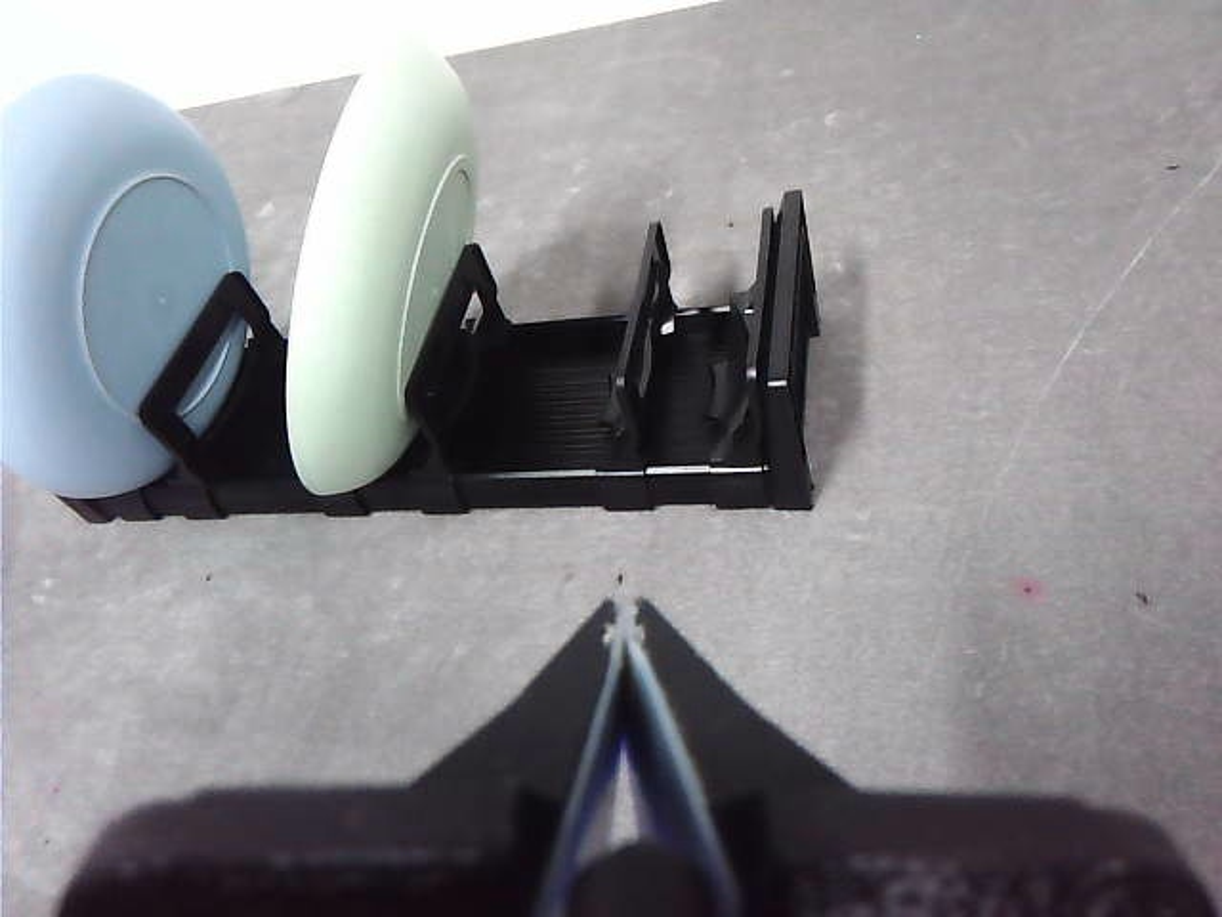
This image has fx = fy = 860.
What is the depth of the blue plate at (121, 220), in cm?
39.9
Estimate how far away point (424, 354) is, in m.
0.377
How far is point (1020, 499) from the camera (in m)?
0.346
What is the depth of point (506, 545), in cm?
40.1
